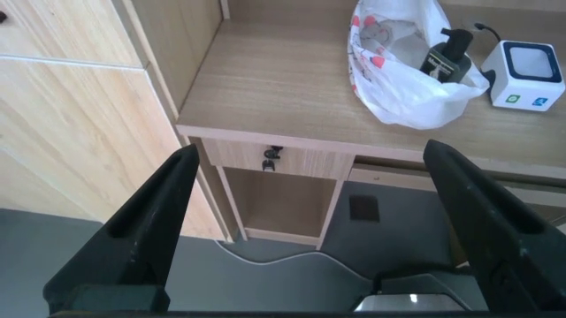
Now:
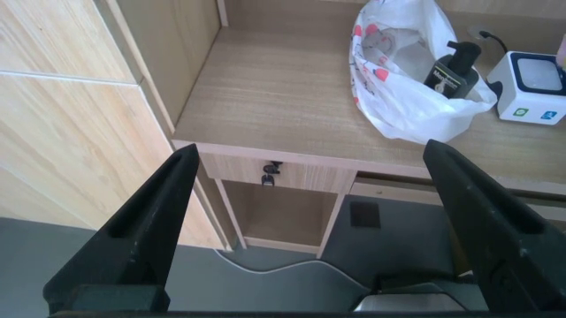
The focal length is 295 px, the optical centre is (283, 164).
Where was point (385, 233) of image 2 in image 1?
[383, 226]
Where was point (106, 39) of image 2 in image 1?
[115, 23]
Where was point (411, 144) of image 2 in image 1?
[407, 129]
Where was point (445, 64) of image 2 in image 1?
[439, 51]
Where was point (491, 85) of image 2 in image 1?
[484, 73]
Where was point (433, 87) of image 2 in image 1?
[428, 73]
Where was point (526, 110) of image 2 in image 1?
[518, 97]
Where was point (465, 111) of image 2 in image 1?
[458, 95]
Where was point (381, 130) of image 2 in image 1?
[378, 115]
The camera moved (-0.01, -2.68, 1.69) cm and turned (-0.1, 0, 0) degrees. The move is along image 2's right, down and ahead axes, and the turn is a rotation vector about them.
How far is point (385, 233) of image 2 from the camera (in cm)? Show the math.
In image 1: (383, 226)
Lens distortion: small
Corrected for the turn = (383, 226) rotated by (0.1, 0, 0) degrees = (383, 225)
Disparity in y = 225 - 233 = -8 px, too small to triangulate
Depth ≈ 112.2 cm
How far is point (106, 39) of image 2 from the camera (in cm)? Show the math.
In image 1: (115, 23)
Lens distortion: small
Corrected for the turn = (115, 23) rotated by (0.1, 0, 0) degrees = (115, 22)
Disparity in y = 22 - 39 = -17 px
Pixels from centre = 22 - 164 = -142 px
Depth = (focal length * move down - pixels from centre * move ahead) / disparity = (295 * (-2.68) - (-142) * 1.69) / (-17) = (-790.6 - (-239.98)) / (-17) = -550.62 / (-17) = 32.4 cm
